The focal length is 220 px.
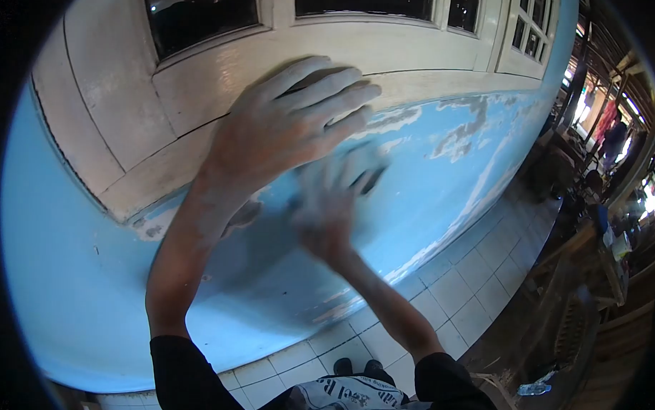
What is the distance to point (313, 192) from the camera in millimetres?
249

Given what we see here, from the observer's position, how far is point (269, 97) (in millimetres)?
141

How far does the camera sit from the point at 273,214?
264mm

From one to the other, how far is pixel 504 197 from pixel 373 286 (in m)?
2.503

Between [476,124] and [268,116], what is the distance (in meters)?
0.448

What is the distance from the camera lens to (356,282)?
32.2 cm

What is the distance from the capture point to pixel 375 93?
18.1 cm

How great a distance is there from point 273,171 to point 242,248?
16.8 cm

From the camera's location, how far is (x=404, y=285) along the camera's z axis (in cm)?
141.6

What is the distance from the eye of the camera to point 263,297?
1.474 ft

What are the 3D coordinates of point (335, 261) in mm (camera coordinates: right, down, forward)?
(11, 82, 310)

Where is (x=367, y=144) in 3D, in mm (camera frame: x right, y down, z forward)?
(49, -76, 264)

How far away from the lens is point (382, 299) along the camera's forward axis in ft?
1.068

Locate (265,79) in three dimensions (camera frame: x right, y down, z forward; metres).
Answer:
(-0.048, -0.094, 0.142)

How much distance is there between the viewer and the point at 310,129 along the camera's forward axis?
14.8 cm

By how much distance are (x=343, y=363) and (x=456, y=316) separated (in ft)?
2.863

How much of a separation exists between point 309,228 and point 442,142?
0.286m
